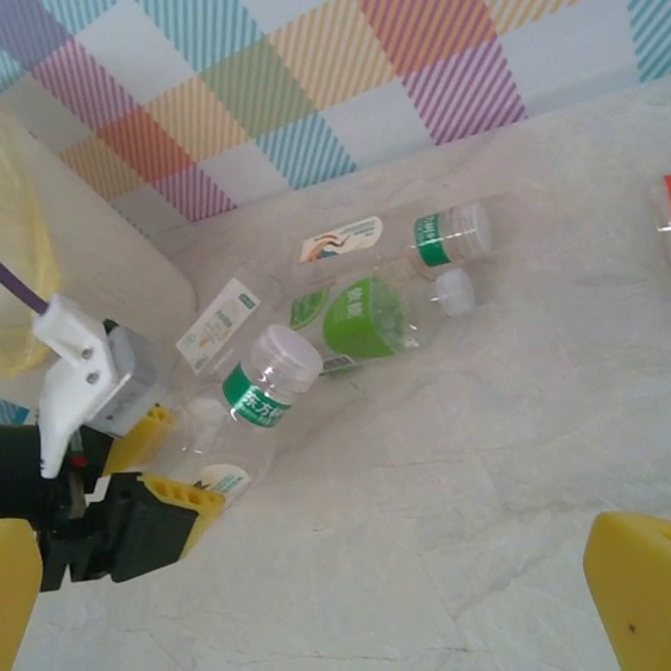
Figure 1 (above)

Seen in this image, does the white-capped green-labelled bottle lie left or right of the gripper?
left
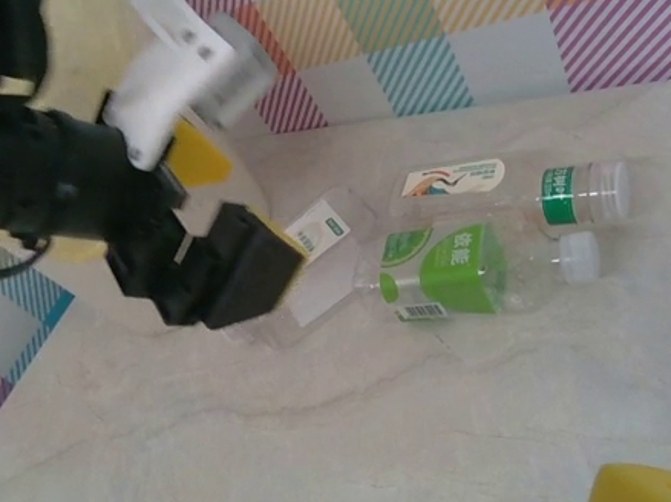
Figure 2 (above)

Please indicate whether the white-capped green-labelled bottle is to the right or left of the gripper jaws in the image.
right
